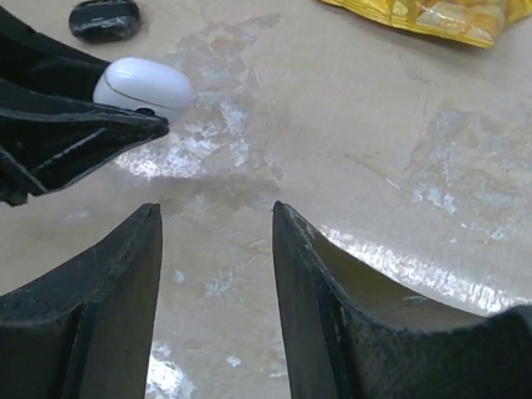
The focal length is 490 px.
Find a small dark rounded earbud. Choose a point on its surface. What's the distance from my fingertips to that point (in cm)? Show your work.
Where the fingertips would meet: at (215, 214), depth ≈ 14.9 cm
Small dark rounded earbud: at (105, 18), depth ≈ 42.6 cm
Forward = object depth - fingertip depth = 42.6 - 14.9 = 27.7 cm
Right of the fingertips ≈ -9.9 cm
Down from the fingertips ≈ -13.8 cm
Total distance = sqrt(forward^2 + right^2 + down^2) = sqrt(27.7^2 + (-9.9)^2 + (-13.8)^2) = 32.5 cm
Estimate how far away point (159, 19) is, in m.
0.441
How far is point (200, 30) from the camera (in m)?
0.427
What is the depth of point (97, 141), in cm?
27.3
